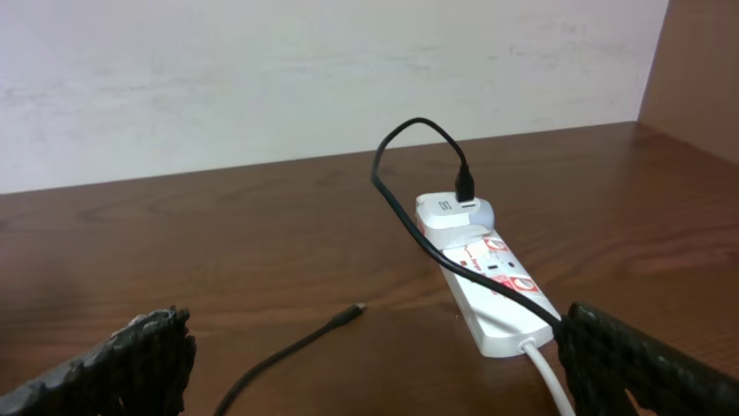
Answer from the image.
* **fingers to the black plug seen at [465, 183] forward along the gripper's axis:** 0.245 m
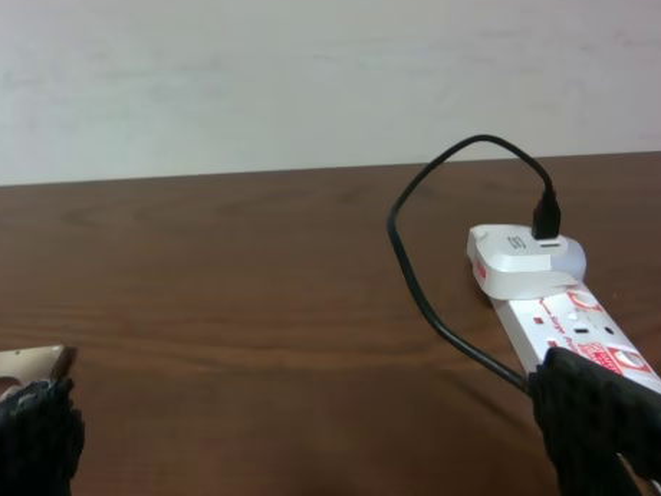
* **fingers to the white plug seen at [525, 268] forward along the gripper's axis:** 0.205 m
